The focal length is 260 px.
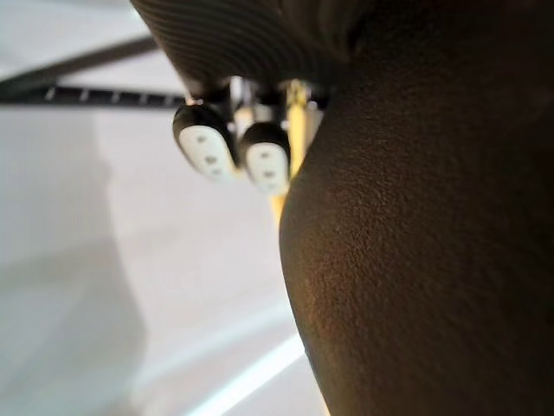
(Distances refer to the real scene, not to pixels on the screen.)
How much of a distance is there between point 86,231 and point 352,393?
813 millimetres

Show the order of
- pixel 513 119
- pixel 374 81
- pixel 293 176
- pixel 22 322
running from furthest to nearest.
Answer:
1. pixel 22 322
2. pixel 293 176
3. pixel 374 81
4. pixel 513 119

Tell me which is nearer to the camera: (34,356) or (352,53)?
(352,53)

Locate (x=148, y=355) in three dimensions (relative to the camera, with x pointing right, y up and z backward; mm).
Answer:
(-377, -386, -722)

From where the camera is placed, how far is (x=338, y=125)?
0.080 meters

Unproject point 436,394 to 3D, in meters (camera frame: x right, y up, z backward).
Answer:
(0.036, -0.043, -0.063)

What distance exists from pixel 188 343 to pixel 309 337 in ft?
2.734

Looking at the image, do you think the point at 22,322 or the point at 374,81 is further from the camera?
the point at 22,322

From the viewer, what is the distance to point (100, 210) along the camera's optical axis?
2.329 feet

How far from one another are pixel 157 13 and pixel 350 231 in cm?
8.1

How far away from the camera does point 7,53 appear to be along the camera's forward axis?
65.5cm

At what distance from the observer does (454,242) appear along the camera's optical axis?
0.204 feet

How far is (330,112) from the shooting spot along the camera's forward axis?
0.268ft

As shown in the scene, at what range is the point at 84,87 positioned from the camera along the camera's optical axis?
0.493 meters

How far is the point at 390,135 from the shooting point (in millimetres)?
69

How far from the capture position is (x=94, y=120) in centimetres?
73.6

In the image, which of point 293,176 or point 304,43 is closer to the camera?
point 304,43

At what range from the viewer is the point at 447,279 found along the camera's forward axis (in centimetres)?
6.3

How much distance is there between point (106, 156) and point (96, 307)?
1.334 ft

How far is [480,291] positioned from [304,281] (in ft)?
0.161

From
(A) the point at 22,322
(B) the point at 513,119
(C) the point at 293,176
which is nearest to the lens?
(B) the point at 513,119

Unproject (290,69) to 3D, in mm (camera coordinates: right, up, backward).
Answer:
(1, 42, -76)

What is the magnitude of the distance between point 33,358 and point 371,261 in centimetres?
83.5
